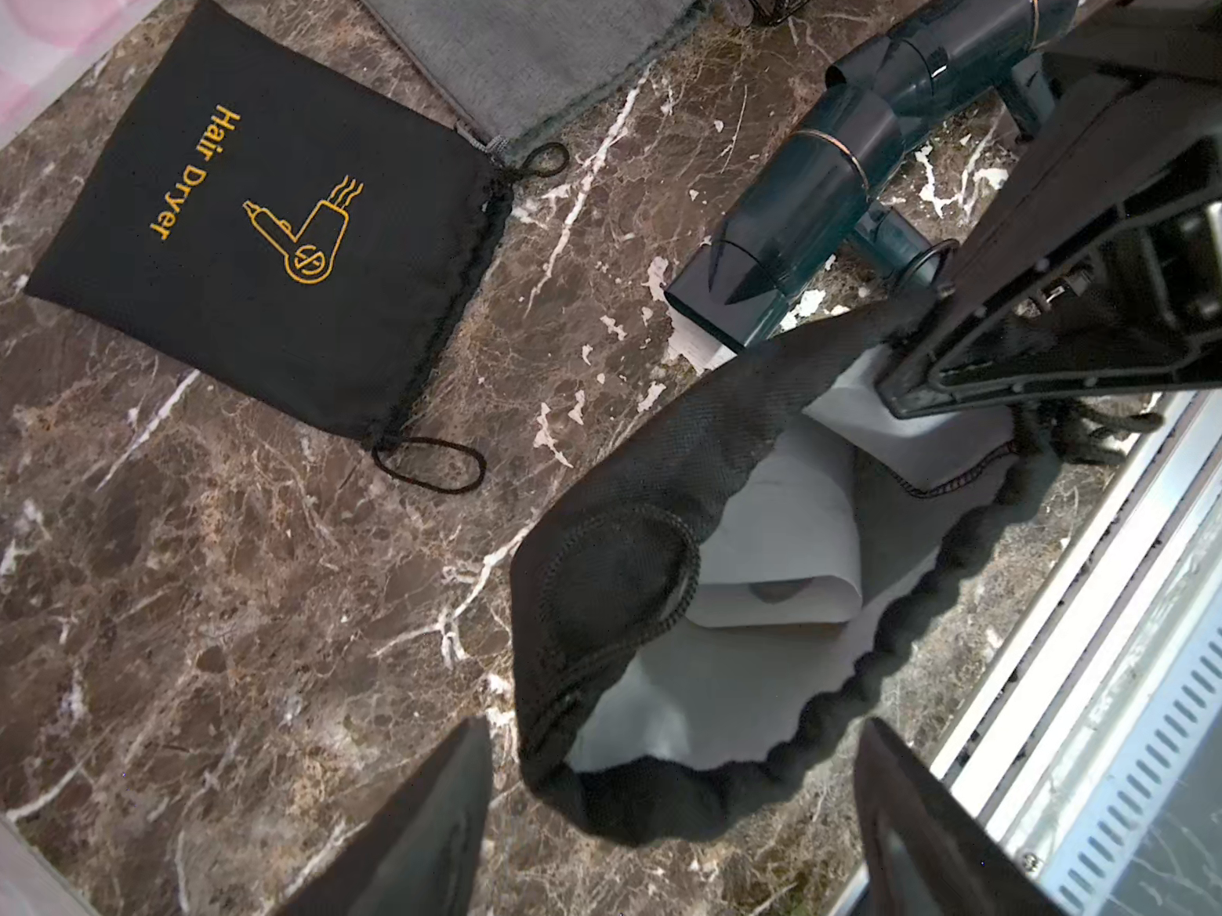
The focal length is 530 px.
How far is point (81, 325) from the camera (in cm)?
33.7
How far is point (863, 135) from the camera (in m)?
0.305
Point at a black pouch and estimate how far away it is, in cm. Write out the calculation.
Location: (281, 232)
Edge pixels: (248, 394), (394, 102)
Size in the image = √((394 - 248)² + (394 - 102)²) = 326 px
Real size ≈ 19.9 cm
Depth = focal length · real size / size in the image = 530 · 19.9 / 326 = 32.4 cm
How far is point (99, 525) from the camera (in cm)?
32.3
